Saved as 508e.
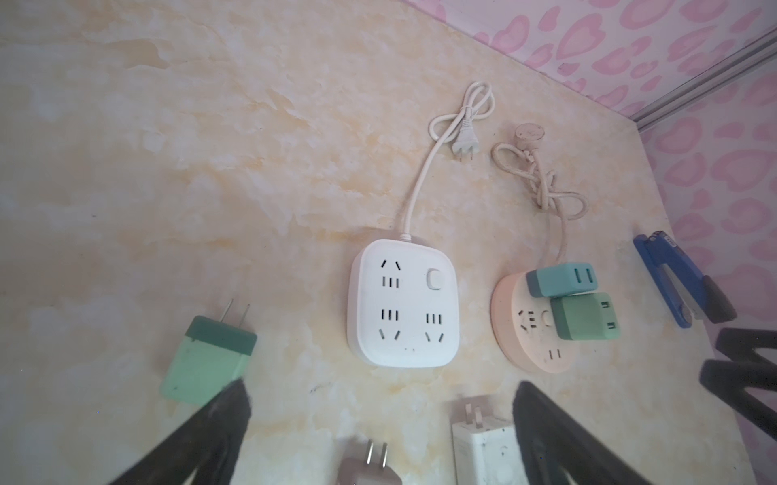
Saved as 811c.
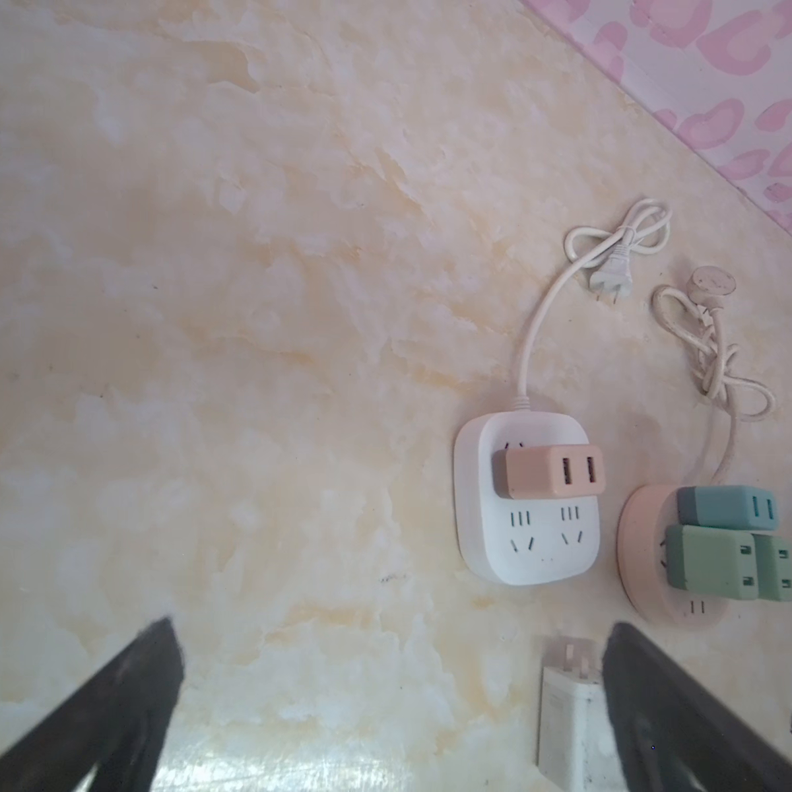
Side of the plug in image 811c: right.
